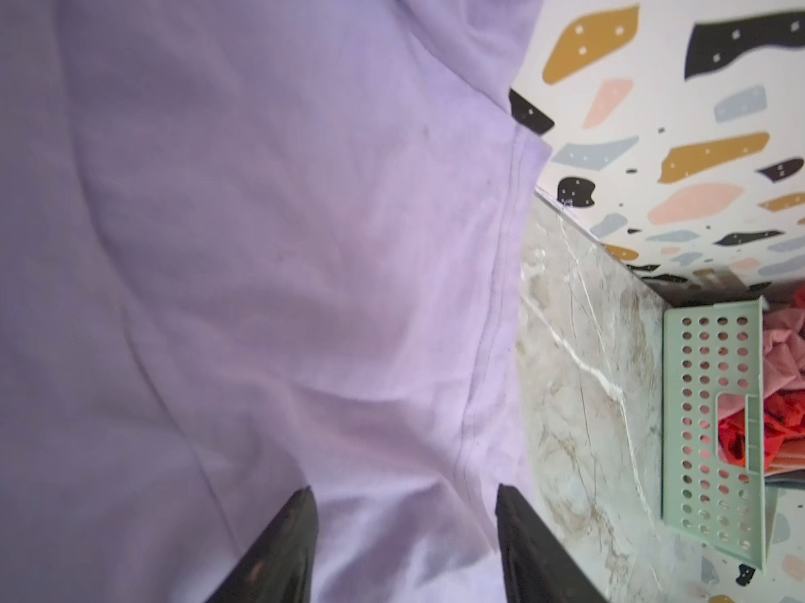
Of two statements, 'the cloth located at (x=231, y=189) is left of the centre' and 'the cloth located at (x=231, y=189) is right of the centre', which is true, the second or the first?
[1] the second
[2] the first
[2] the first
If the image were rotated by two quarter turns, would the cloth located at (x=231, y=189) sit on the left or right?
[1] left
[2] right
[2] right
